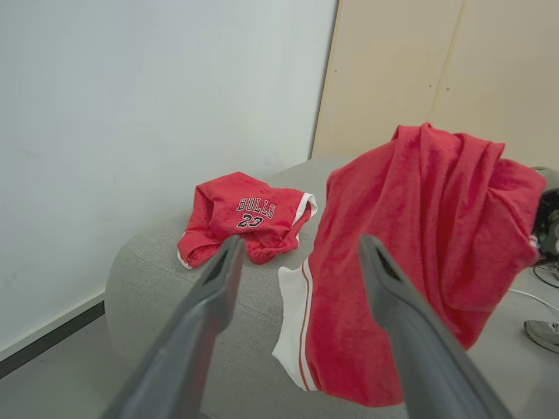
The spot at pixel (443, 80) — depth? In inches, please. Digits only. 53.6
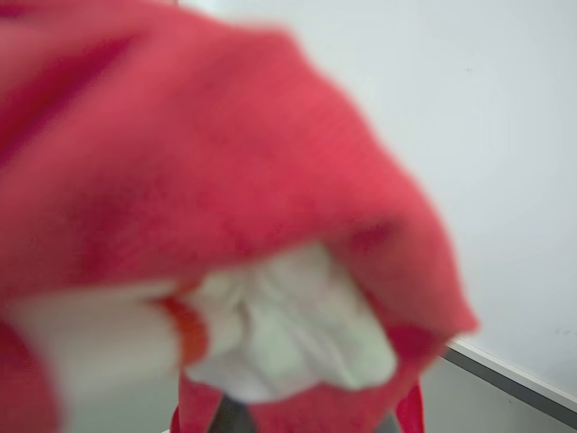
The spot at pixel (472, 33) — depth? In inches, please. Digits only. 18.2
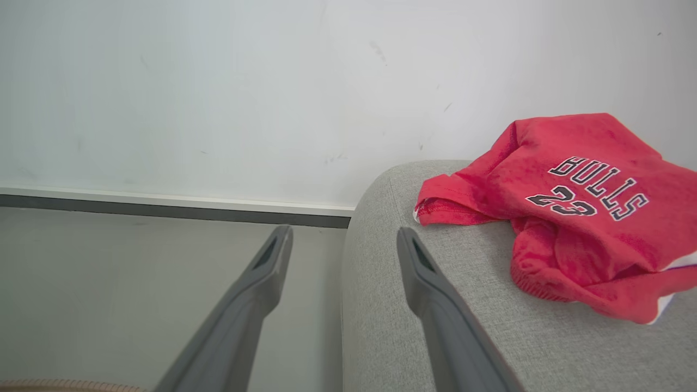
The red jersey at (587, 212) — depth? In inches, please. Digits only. 6.9
